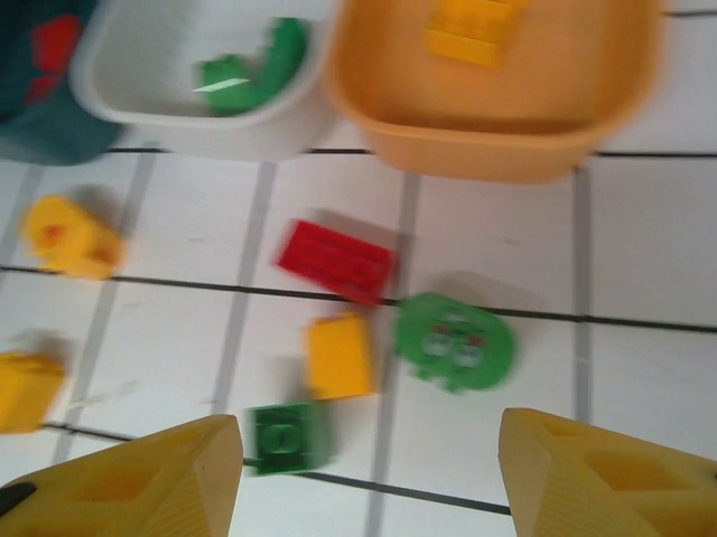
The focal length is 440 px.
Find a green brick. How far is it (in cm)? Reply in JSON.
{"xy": [292, 439], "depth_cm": 20.8}
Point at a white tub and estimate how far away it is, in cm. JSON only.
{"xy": [142, 47], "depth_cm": 31.5}
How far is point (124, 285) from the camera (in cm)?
30.0
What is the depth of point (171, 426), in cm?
26.5
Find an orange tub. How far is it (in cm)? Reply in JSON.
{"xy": [517, 122], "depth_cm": 27.3}
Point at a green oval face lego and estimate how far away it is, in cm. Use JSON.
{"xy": [456, 341], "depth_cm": 21.5}
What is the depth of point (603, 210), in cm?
25.0
